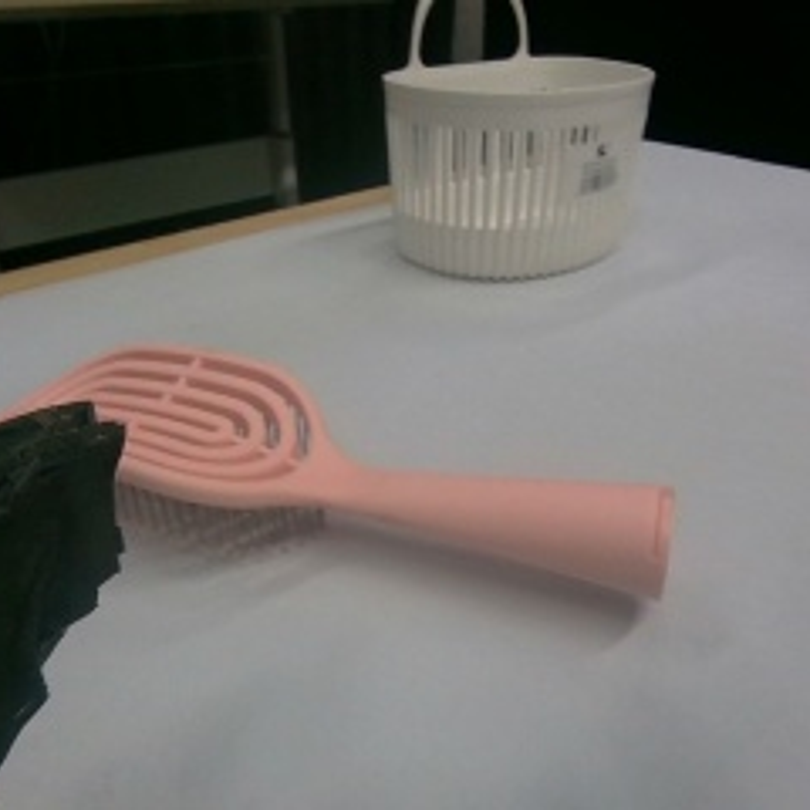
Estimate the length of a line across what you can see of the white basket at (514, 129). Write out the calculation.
True size ≈ 13.9 cm
Edges: (389, 140), (639, 140)
Size in pixels = 639 − 389 = 250 px
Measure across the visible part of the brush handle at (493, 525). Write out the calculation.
True size ≈ 8.9 cm
Edges: (348, 511), (667, 542)
Size in pixels = √((667 − 348)² + (542 − 511)²) = 321 px
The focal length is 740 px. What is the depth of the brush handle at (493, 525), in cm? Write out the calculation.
Distance from the camera = focal length × true size ÷ size in pixels = 740 × 8.9 ÷ 321 = 20.5 cm
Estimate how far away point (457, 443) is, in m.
0.28
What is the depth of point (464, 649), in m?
0.20
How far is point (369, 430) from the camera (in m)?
0.29
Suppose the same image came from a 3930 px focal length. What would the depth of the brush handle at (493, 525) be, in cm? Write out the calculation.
Distance from the camera = focal length × true size ÷ size in pixels = 3930 × 8.9 ÷ 321 = 109.0 cm
